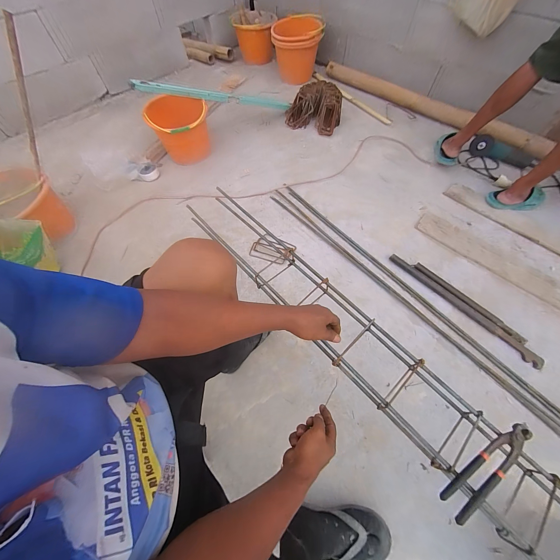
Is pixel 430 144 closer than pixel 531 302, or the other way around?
pixel 531 302

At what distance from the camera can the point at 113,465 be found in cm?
23.8

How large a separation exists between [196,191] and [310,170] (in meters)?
0.585

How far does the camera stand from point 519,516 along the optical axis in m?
0.612

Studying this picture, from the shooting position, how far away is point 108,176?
1.226 m

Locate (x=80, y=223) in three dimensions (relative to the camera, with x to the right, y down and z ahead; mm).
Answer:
(-933, -265, 1130)

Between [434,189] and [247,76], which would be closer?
[434,189]

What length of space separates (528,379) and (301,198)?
1.031m

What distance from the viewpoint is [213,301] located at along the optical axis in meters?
0.353

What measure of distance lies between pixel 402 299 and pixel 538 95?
125.9 centimetres

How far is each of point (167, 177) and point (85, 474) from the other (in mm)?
1311

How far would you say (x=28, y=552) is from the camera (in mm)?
160

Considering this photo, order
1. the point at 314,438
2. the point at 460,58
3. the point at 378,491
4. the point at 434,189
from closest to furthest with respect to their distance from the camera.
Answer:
the point at 314,438, the point at 378,491, the point at 434,189, the point at 460,58

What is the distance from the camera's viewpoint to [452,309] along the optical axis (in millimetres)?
851

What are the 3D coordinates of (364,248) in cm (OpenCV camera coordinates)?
(34.7, -13.1, 98.9)

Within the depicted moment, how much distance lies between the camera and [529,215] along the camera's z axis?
107.6 cm

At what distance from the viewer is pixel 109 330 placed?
265 millimetres

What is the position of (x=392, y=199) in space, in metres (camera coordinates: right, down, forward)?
(0.524, -0.373, 1.125)

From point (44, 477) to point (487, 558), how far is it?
920mm

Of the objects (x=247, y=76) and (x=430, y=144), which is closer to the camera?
(x=430, y=144)

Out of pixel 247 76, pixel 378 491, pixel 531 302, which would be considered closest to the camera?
pixel 378 491

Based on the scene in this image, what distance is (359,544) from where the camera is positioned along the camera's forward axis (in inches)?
21.25

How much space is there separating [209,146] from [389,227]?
47.17 inches
